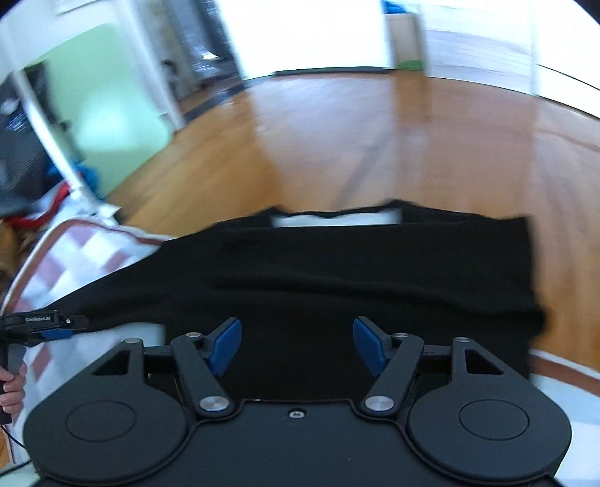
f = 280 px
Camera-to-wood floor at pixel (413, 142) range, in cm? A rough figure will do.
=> Around 48 cm.
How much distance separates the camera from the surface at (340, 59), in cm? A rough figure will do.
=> Around 104 cm.
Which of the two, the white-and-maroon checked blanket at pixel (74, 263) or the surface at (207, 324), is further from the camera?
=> The white-and-maroon checked blanket at pixel (74, 263).
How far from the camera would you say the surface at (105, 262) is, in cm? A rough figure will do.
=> Around 47 cm.
